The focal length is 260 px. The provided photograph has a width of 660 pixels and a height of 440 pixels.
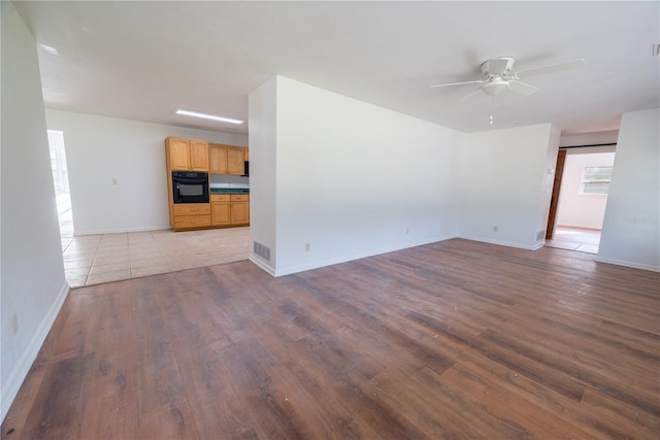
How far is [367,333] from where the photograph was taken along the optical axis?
88.3 inches

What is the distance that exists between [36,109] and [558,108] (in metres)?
6.53

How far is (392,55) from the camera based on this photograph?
2.55m

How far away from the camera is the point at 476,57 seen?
2521 mm

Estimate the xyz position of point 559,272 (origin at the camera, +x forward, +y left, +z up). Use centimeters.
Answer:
(400, -360, -82)

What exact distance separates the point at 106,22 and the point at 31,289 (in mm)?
2216

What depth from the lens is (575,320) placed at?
253cm

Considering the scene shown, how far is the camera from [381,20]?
2.02 meters

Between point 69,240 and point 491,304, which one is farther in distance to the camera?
point 69,240

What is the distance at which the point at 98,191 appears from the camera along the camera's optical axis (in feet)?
18.2

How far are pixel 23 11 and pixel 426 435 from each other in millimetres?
4055

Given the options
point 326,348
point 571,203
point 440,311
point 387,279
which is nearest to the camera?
point 326,348

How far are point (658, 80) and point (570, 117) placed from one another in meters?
1.67

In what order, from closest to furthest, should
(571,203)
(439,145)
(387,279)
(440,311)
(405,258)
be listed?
(440,311), (387,279), (405,258), (439,145), (571,203)

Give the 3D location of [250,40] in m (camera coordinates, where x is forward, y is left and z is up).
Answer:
(2.37, 0.74, 1.66)

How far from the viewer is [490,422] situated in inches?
55.7

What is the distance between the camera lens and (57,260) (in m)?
2.59

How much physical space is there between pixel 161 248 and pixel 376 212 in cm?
396

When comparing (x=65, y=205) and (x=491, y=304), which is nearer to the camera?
(x=491, y=304)

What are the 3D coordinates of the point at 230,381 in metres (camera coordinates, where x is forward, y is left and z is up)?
(1.66, 0.65, -1.05)

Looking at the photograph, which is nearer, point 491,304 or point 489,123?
point 491,304

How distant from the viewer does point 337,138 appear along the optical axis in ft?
12.5

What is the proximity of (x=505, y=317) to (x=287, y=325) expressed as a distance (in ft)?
7.13
